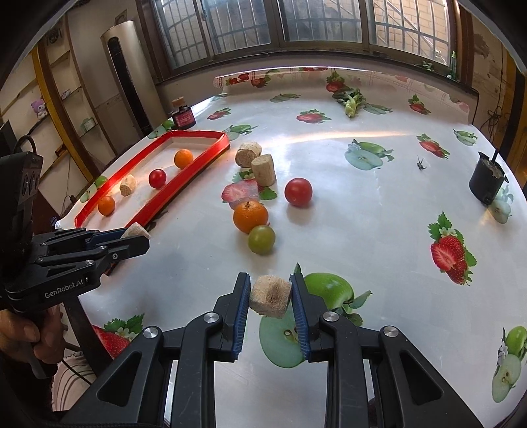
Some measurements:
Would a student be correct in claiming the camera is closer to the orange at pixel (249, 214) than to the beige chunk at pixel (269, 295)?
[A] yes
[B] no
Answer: [B] no
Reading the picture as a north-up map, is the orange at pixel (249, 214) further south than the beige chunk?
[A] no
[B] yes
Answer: [A] no
